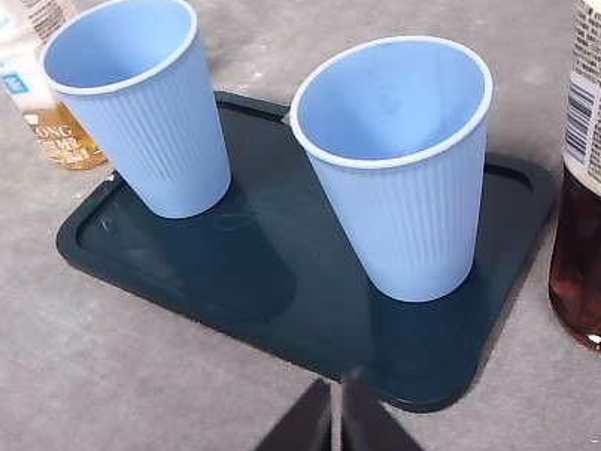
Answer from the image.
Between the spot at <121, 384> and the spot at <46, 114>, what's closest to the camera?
the spot at <121, 384>
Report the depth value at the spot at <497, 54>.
0.444 m
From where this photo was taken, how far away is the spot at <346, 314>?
0.332 m
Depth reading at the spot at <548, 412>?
0.281 m
